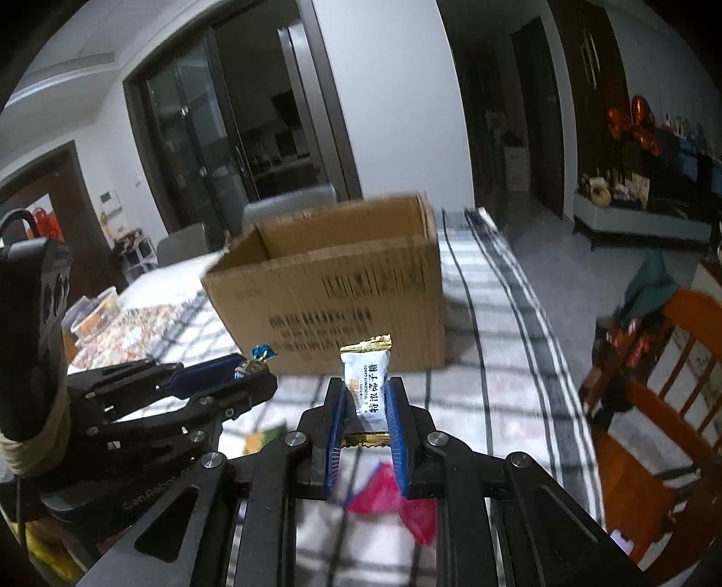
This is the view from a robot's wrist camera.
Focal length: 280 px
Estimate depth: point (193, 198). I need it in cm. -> 165.1
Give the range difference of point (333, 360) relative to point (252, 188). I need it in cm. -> -126.3
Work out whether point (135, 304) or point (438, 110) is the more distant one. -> point (438, 110)
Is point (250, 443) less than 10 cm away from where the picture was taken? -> Nope
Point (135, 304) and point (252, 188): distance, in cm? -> 113.3
